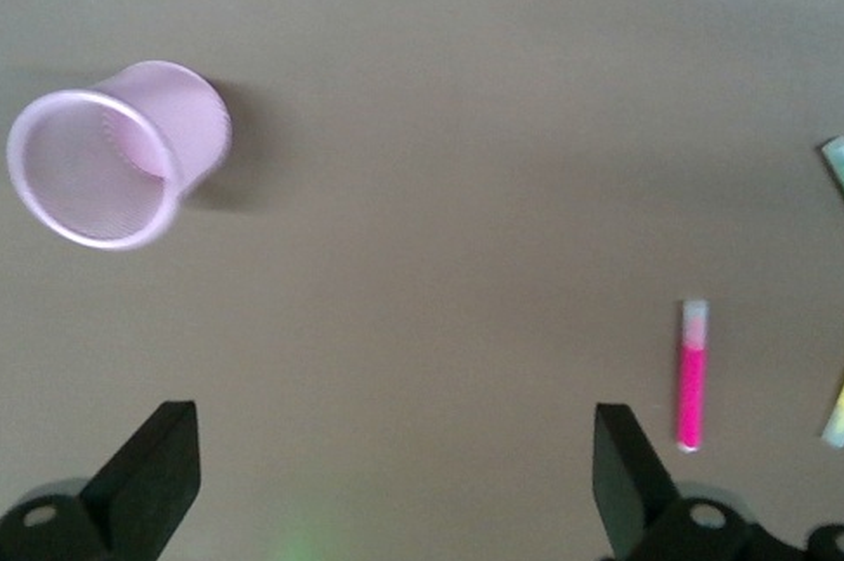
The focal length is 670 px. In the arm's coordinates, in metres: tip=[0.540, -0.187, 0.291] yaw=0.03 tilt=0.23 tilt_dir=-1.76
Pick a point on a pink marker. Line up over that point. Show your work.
Pink marker: at (694, 352)
Where the gripper would land: (444, 146)
Error right in the picture ≈ 0.181 m
Error up in the picture ≈ -0.158 m
Picture right, in the arm's axes = (cos(yaw), sin(yaw)) = (cos(0.03), sin(0.03)) = (1.000, 0.030)
Picture up, in the arm's axes = (-sin(yaw), cos(yaw)) = (-0.030, 1.000)
Move = error right · picture right + error up · picture up = 0.181 · (1.000, 0.030) + (-0.158) · (-0.030, 1.000) = (0.186, -0.153) m
Goal = tip + move = (0.540, -0.187) + (0.186, -0.153) = (0.726, -0.340) m
Distance to move = √(0.186² + (-0.153)²) = 0.241 m
Lined up already (within 0.02 m)? 0.241 ≥ 0.02, so no
